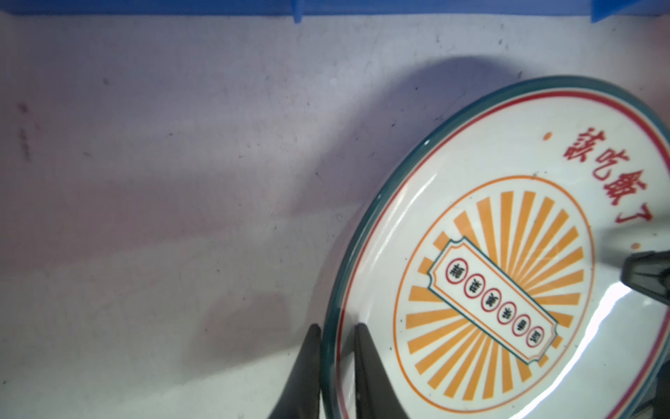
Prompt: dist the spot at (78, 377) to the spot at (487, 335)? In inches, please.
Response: 7.0

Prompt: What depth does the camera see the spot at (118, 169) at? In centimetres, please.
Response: 8.2

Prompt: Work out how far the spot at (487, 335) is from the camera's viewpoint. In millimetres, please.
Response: 121

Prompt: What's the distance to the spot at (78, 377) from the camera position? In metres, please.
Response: 0.089

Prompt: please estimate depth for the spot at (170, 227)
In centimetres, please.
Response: 8.9

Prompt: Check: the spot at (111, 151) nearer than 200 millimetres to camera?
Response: yep

